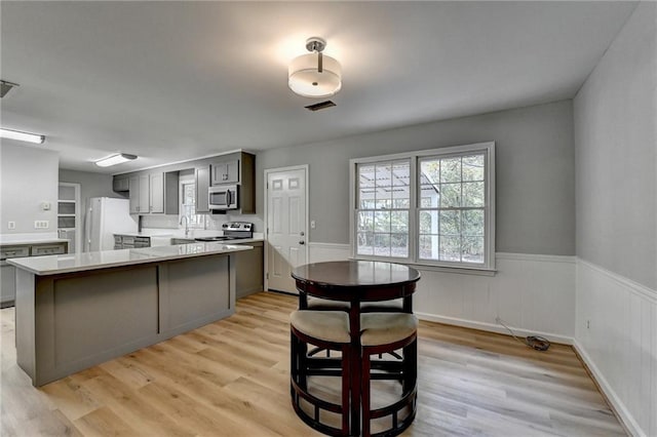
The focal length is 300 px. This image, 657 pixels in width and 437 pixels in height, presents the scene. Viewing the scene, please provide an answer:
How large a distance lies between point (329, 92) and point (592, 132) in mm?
2136

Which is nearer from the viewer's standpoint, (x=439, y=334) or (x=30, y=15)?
(x=30, y=15)

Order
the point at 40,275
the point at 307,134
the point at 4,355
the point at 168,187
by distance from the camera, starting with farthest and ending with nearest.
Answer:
the point at 168,187, the point at 307,134, the point at 4,355, the point at 40,275

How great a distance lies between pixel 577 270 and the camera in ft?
9.27

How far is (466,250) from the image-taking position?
336cm

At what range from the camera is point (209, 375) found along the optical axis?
7.66 ft

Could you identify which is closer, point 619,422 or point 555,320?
point 619,422

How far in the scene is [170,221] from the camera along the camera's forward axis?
21.1ft

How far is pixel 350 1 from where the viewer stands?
158cm

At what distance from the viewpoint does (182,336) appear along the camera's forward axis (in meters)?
3.12

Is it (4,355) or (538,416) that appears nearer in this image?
(538,416)

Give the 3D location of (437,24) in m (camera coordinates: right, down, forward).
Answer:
(0.65, -1.15, 1.77)

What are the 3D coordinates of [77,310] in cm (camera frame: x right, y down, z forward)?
(-202, 74, 242)

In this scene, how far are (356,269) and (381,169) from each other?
2.11 m

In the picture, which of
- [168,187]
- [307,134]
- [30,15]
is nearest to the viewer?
[30,15]

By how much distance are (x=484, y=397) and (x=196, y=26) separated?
302cm

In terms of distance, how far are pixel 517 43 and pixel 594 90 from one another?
0.90 m

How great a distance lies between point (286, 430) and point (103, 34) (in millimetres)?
2623

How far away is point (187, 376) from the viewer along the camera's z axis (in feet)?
7.63

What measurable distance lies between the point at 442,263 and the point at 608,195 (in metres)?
1.66

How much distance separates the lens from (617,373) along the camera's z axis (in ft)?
6.29

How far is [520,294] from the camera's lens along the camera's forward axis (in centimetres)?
310

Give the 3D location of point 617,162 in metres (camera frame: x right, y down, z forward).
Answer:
(1.87, -0.36, 1.94)
